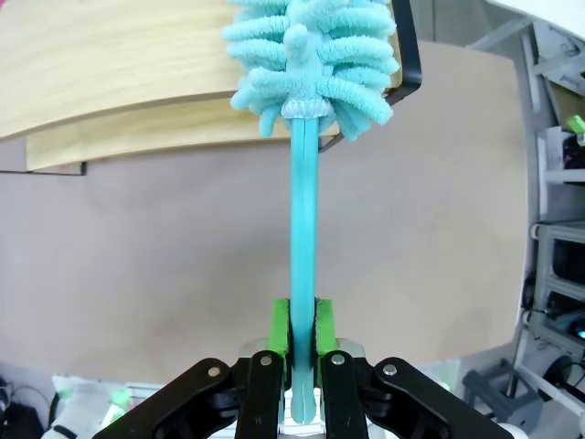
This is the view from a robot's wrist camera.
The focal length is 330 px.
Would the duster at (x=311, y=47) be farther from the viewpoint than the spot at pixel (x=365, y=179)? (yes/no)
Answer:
No.
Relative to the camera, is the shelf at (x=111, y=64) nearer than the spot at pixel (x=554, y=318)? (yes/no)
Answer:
Yes.
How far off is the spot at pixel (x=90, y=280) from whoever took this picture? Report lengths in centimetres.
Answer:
49.9 centimetres.
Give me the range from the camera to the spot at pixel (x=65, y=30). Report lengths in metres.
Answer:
0.149 metres.
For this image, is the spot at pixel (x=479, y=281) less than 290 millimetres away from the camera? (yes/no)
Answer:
No.
